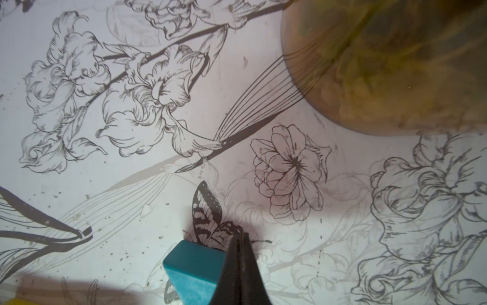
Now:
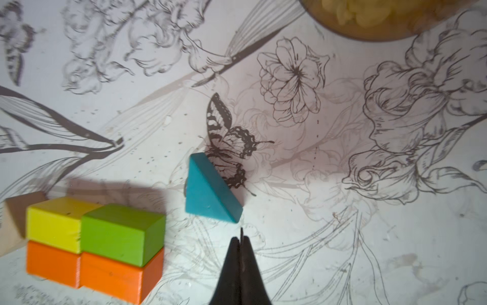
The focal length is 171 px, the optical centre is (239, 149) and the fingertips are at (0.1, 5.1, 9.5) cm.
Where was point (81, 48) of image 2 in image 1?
[45, 119]
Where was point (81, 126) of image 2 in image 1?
[40, 211]
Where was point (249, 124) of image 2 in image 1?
[242, 220]
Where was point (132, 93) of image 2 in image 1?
[104, 176]
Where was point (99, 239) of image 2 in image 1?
out of view
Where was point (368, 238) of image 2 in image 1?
out of view
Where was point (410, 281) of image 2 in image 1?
out of view
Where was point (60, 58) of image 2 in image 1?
[19, 130]
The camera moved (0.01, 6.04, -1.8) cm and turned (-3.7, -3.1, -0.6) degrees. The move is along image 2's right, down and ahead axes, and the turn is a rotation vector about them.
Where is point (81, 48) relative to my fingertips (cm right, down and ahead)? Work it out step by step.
Same point in image 1: (45, 119)
Lens distortion: small, but non-square pixels can throw off triangulation
Estimated depth ≈ 17.4 cm
Right of the camera ≈ -16.1 cm
Down from the camera ≈ -9.6 cm
From the fingertips = (right, down, depth) - fingertips = (-16.1, -9.6, 17.4) - (0.1, 5.1, 9.5) = (-16.2, -14.7, 7.9) cm
Between the fingers? no
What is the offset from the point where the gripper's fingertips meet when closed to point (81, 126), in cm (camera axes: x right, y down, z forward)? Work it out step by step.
Same point in image 1: (40, 211)
Lens distortion: small, but non-square pixels can throw off triangulation
Estimated depth ≈ 17.8 cm
Right of the camera ≈ -16.5 cm
Down from the camera ≈ -2.2 cm
From the fingertips = (right, down, depth) - fingertips = (-16.5, -2.2, 17.8) - (0.1, 5.1, 9.5) = (-16.6, -7.3, 8.3) cm
Between the fingers? no
